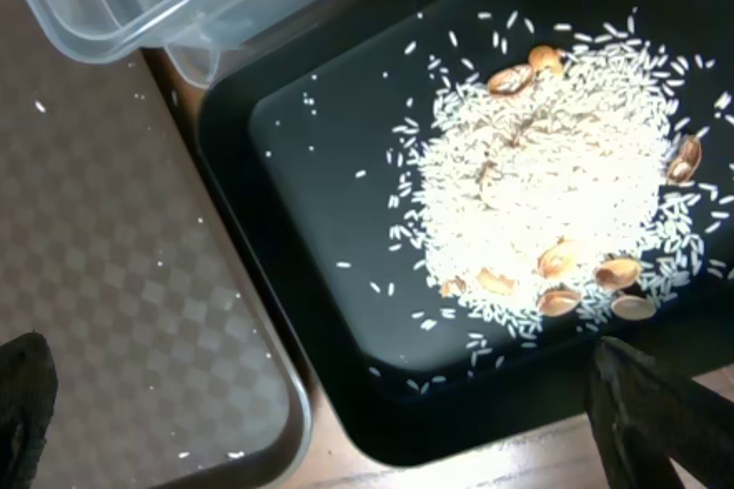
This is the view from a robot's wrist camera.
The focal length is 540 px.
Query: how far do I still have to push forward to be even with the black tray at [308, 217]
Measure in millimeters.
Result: 164 millimeters
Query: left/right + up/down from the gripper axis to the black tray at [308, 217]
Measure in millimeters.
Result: left by 3 millimeters and down by 52 millimeters
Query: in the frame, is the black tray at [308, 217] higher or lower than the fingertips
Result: higher
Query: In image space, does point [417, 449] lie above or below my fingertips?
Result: below
